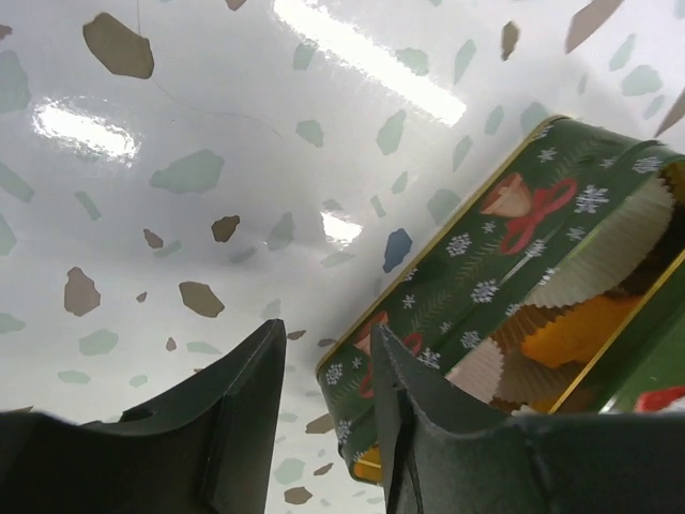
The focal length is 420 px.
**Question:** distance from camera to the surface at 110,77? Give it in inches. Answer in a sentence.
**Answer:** In camera coordinates, the surface at 110,77 has a depth of 4.8 in.

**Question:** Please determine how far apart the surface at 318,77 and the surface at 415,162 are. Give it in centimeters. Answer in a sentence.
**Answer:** The direct distance between the surface at 318,77 and the surface at 415,162 works out to 5.1 cm.

